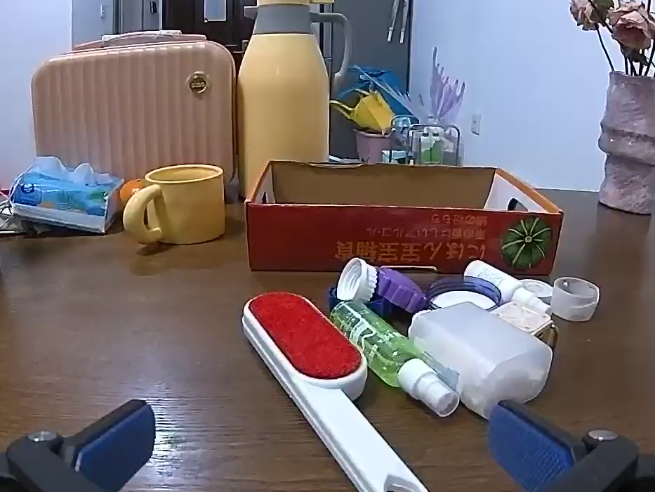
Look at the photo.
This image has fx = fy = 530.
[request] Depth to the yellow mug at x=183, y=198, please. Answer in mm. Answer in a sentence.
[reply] The yellow mug at x=183, y=198 lies at roughly 578 mm from the camera.
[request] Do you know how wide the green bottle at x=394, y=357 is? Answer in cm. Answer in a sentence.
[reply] The width of the green bottle at x=394, y=357 is 3.2 cm.
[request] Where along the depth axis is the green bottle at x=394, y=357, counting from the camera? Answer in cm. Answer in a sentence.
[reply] The camera is separated from the green bottle at x=394, y=357 by 34.1 cm.
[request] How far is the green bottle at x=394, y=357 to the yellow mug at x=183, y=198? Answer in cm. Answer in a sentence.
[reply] The straight-line distance between the green bottle at x=394, y=357 and the yellow mug at x=183, y=198 is 34.4 cm.
